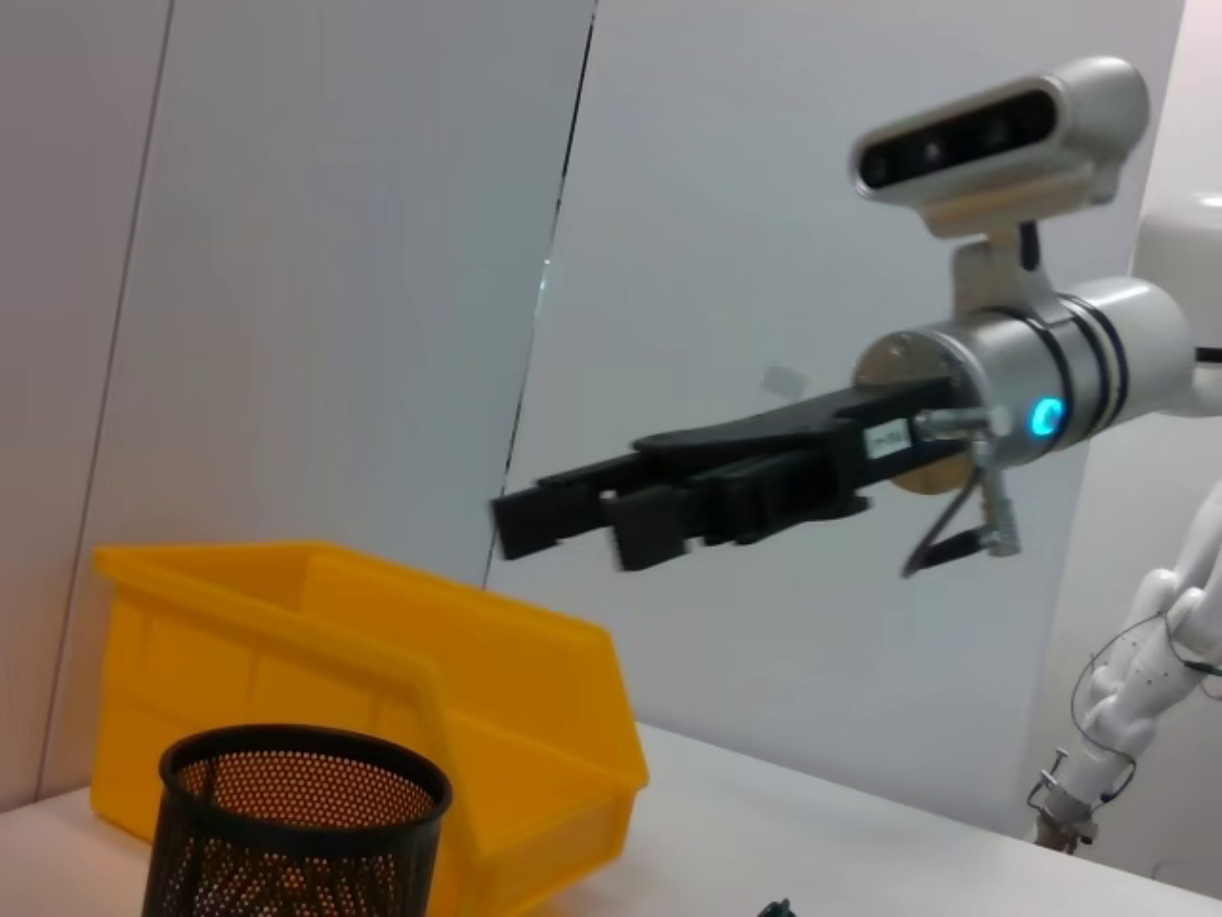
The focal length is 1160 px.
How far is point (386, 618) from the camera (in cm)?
59.6
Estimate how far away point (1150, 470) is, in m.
2.37
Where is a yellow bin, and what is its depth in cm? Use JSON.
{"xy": [319, 635], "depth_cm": 45.2}
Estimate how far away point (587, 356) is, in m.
0.89
